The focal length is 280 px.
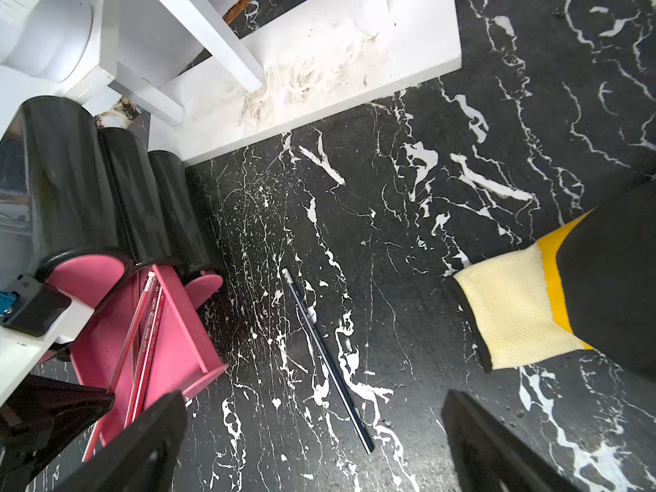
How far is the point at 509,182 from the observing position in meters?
0.24

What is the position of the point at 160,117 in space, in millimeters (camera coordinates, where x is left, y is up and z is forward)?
(262, 186, 419)

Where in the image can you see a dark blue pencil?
[328, 361]

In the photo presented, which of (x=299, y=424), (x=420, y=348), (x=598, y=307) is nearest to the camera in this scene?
(x=598, y=307)

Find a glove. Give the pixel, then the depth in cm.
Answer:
[520,306], 21.5 cm

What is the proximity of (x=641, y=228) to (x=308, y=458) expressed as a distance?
317 mm

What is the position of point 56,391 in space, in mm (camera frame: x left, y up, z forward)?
(221, -111, 211)

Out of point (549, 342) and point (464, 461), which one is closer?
point (464, 461)

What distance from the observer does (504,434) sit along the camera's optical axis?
7.7 cm

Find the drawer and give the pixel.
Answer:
(181, 336)

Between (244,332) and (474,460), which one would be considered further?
(244,332)

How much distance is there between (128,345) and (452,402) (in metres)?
0.34

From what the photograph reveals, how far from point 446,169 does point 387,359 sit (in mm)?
175

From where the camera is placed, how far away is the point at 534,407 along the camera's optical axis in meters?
0.21

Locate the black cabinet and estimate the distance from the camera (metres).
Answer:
(61, 179), 0.236 metres

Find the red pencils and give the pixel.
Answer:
(151, 324)

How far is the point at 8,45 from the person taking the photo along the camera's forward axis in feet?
0.76

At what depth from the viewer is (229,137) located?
1.238 ft

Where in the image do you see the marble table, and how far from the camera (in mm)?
[402,255], 271 mm

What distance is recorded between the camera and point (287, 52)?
354mm

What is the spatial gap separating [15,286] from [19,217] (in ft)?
0.27

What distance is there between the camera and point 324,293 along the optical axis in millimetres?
299

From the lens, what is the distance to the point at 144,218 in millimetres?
279
